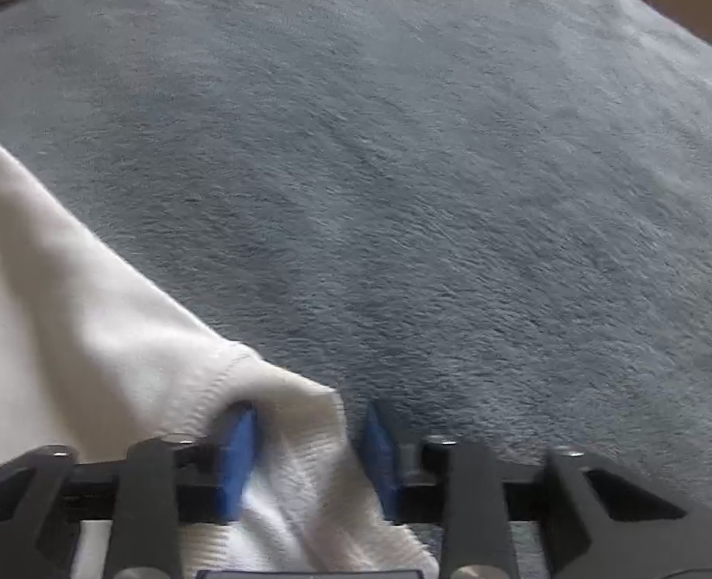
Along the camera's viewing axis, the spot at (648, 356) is 0.17 meters out.
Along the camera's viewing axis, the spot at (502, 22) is 0.29 meters out.
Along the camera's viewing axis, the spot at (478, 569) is 0.06 meters out.
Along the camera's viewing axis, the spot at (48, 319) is 0.14 meters out.
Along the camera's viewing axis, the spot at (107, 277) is 0.14 meters out.
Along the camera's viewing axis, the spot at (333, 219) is 0.19 meters out.
